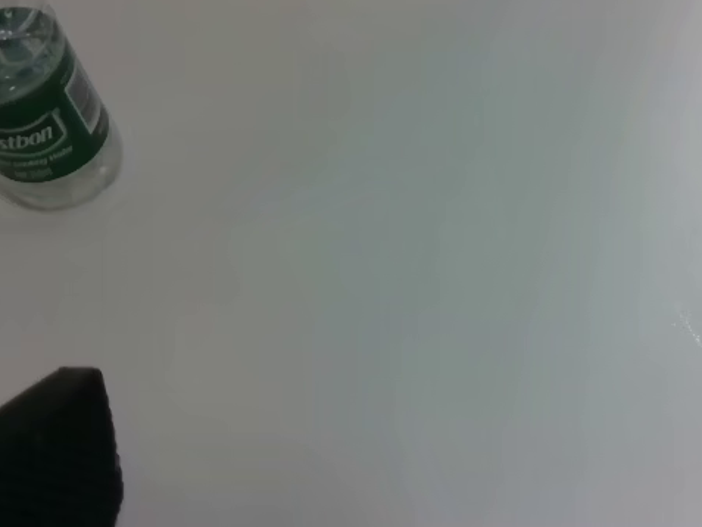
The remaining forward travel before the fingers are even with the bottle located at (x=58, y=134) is 25.1 centimetres.
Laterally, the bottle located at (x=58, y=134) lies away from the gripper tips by 16.9 centimetres to the left.
